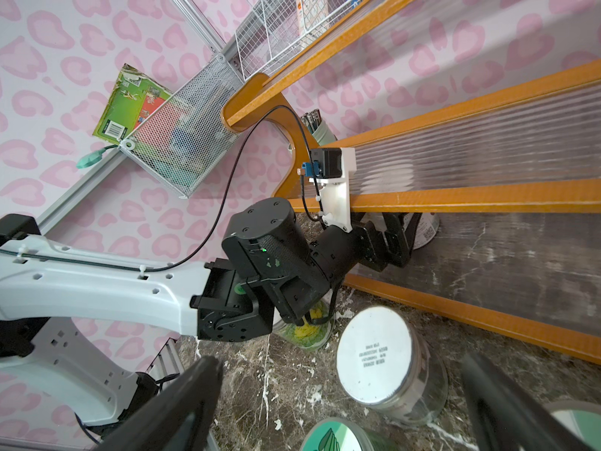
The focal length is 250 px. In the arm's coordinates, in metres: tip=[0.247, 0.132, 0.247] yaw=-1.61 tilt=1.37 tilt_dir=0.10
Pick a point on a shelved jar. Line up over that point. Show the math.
Shelved jar: at (426, 231)
Going straight down, the gripper lands: below the image
Gap right in the image ≈ 0.022 m
Gap up in the image ≈ 0.269 m
Image right, in the arm's axes = (cos(yaw), sin(yaw)) = (cos(-1.61), sin(-1.61)) = (-0.039, -0.999)
Image up, in the arm's axes = (-sin(yaw), cos(yaw)) = (0.999, -0.039)
Move = gap right * image right + gap up * image up = 0.022 * (-0.039, -0.999) + 0.269 * (0.999, -0.039) = (0.268, -0.032) m
New position = tip + move = (0.247, 0.132) + (0.268, -0.032) = (0.515, 0.100) m
Distance to move = sqrt(0.268^2 + (-0.032)^2) = 0.270 m
Already lined up (within 0.02 m)? 0.270 >= 0.02, so no
